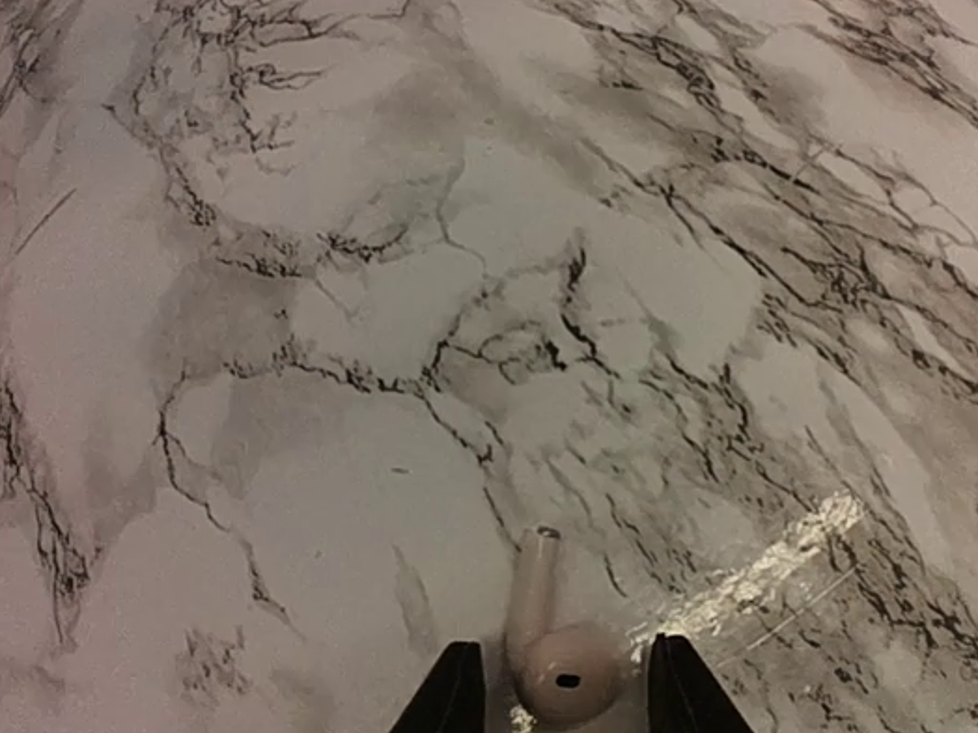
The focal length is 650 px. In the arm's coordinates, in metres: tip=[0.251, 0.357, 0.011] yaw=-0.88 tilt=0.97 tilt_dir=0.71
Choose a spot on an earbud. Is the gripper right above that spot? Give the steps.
Earbud: pixel (568, 670)
Spot straight below the gripper: (570, 670)
Gap right in the image ≈ 0.000 m
Gap up in the image ≈ 0.000 m
Image right, in the arm's axes = (cos(yaw), sin(yaw)) = (cos(-0.88), sin(-0.88)) = (0.637, -0.771)
Image up, in the arm's axes = (-sin(yaw), cos(yaw)) = (0.771, 0.637)
Move = gap right × image right + gap up × image up = 0.000 × (0.637, -0.771) + 0.000 × (0.771, 0.637) = (0.000, 0.000) m
Goal = tip + move = (0.251, 0.357) + (0.000, 0.000) = (0.251, 0.357) m
Distance to move = √(0.000² + 0.000²) = 0.000 m
Lined up (within 0.02 m)? 0.000 < 0.02, so yes
